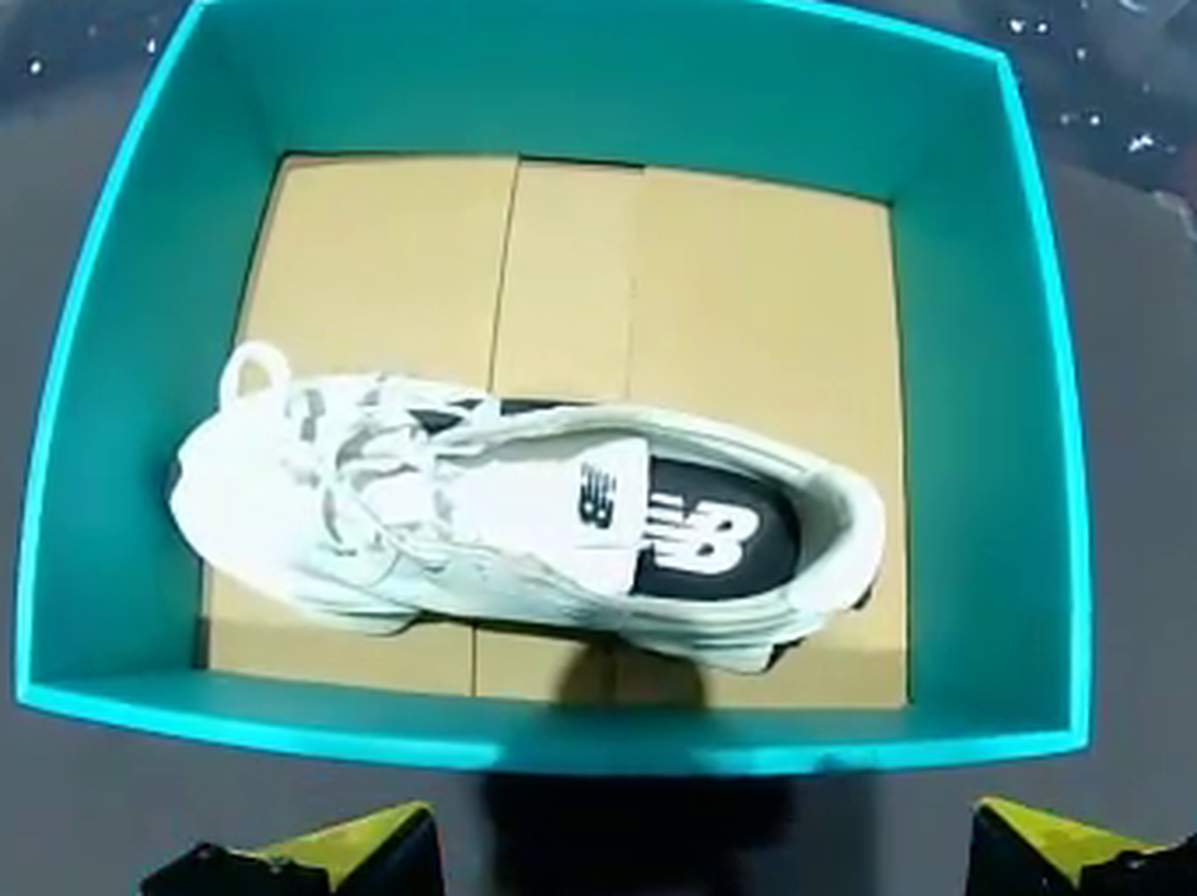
### width of the shoe at (516, 533)?
Probably around 0.073 metres.

